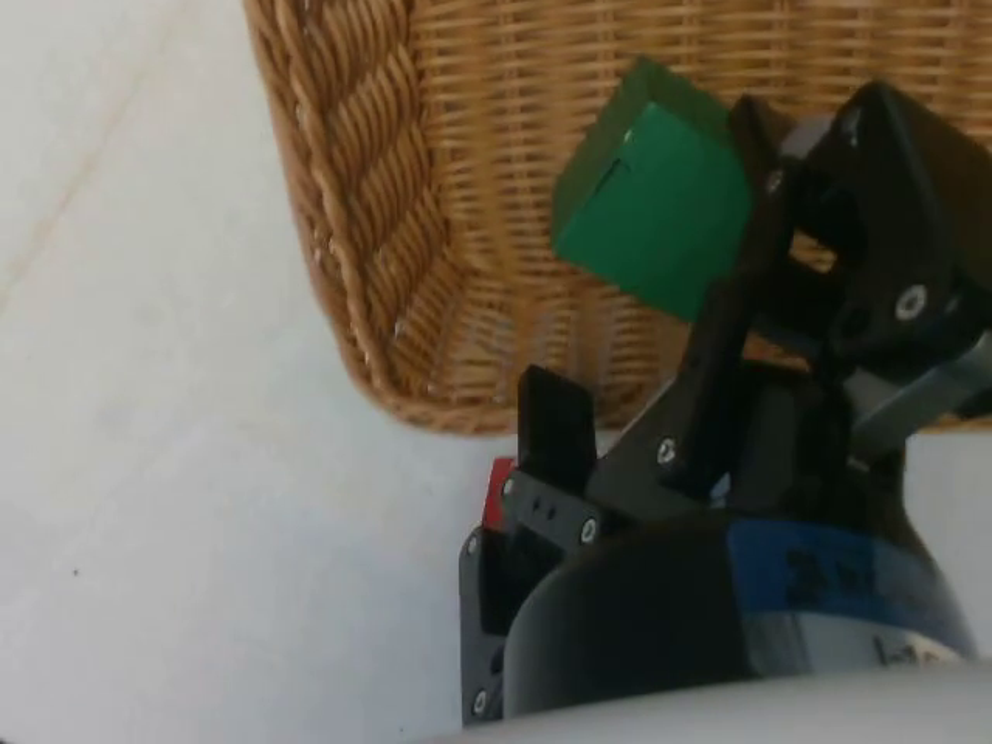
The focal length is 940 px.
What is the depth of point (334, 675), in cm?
48.5
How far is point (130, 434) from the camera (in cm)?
41.2
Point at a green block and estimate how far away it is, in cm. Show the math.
Position in the image: (653, 194)
Endpoints: (607, 281), (719, 104)
Apparent span = √((719 - 607)² + (281 - 104)²) = 209 px
Actual span ≈ 6.1 cm
Depth = focal length · actual span / apparent span = 940 · 6.1 / 209 = 27.4 cm
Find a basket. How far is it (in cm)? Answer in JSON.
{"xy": [431, 117], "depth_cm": 30.6}
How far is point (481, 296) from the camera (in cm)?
33.7
